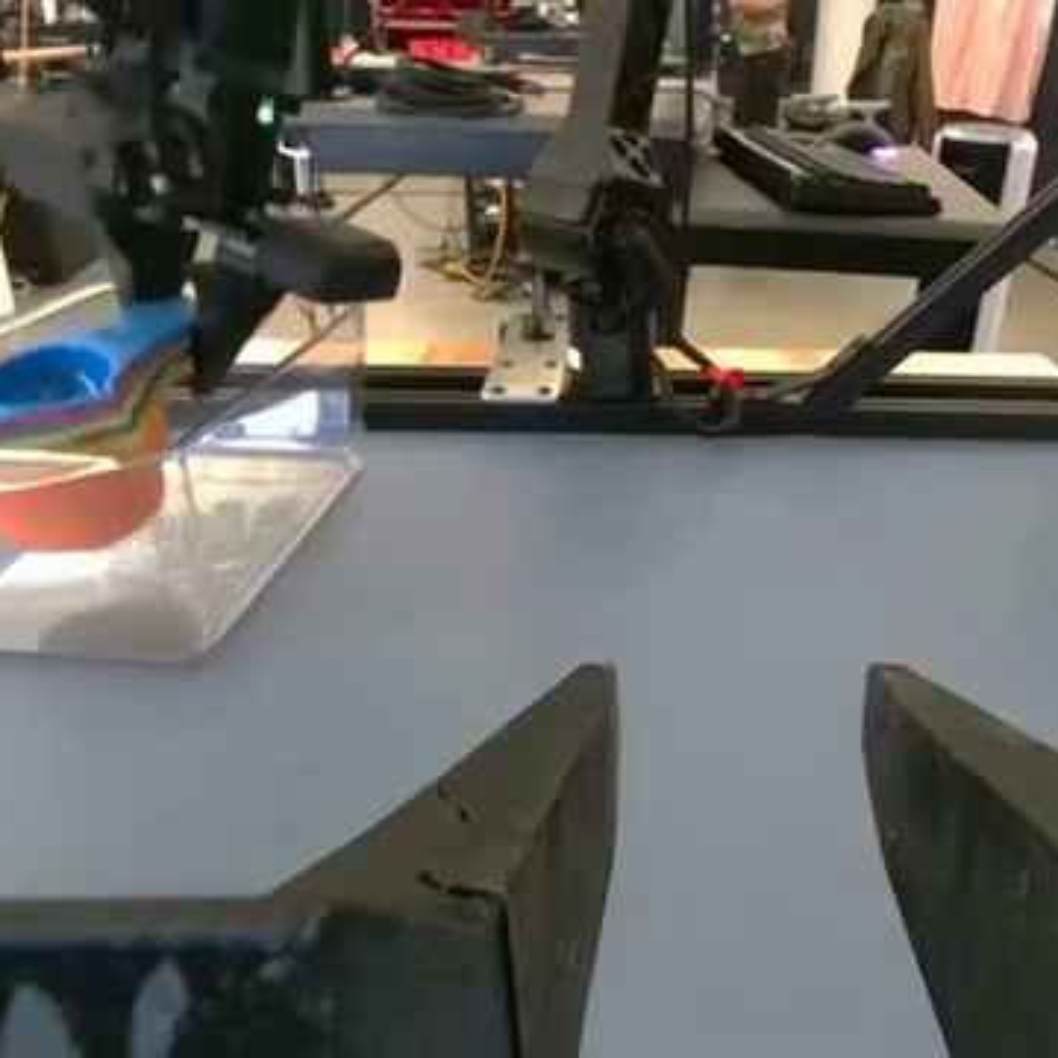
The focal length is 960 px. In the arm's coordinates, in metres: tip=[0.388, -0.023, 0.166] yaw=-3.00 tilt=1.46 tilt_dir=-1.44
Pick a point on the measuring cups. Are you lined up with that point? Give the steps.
Measuring cups: pixel (80, 442)
Going straight down, the gripper lands: below the image
Offset right in the image ≈ -0.221 m
Offset up in the image ≈ 0.241 m
Image right, in the arm's axes = (cos(yaw), sin(yaw)) = (cos(-3.00), sin(-3.00)) = (-0.990, -0.141)
Image up, in the arm's axes = (-sin(yaw), cos(yaw)) = (0.141, -0.990)
Move = offset right * image right + offset up * image up = -0.221 * (-0.990, -0.141) + 0.241 * (0.141, -0.990) = (0.253, -0.207) m
Goal = tip + move = (0.388, -0.023) + (0.253, -0.207) = (0.641, -0.230) m
Length of the move = sqrt(0.253^2 + (-0.207)^2) = 0.327 m
Lined up (within 0.02 m)? 0.327 >= 0.02, so no
